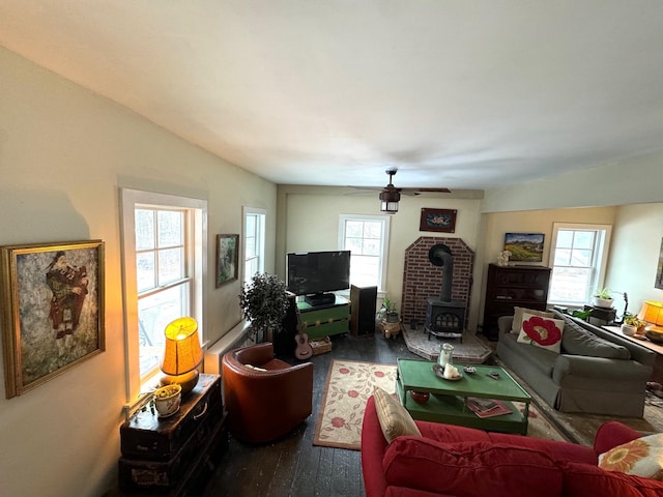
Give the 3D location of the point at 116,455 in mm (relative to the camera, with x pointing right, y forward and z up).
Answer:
(-1323, 1755, -1272)

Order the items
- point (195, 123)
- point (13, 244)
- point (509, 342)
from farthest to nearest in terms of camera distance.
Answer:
point (509, 342)
point (195, 123)
point (13, 244)

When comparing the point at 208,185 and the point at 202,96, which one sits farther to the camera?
the point at 208,185

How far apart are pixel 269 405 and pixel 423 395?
1402 mm

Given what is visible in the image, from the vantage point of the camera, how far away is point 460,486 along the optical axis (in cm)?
124

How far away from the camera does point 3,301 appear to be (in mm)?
1081

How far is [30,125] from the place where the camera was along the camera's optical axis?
1.17 meters

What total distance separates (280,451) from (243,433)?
34 centimetres

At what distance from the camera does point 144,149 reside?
1.81 meters

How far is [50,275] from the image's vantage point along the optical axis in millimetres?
1255

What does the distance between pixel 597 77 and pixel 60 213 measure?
7.72 ft

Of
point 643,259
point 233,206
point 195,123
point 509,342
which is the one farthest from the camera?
point 643,259

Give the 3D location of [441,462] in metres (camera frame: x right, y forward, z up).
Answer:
(0.50, 1.30, -0.97)

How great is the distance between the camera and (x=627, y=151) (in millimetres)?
2117

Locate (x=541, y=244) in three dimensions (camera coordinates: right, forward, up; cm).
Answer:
(374, 508, 6)

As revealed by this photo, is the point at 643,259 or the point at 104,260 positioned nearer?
the point at 104,260

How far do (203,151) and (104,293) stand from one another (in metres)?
1.48

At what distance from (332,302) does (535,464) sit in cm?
331

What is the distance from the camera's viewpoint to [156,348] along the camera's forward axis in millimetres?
2201

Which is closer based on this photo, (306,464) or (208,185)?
(306,464)

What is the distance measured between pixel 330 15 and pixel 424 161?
2024 millimetres

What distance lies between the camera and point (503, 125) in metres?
1.68

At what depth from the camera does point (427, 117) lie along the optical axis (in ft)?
5.21
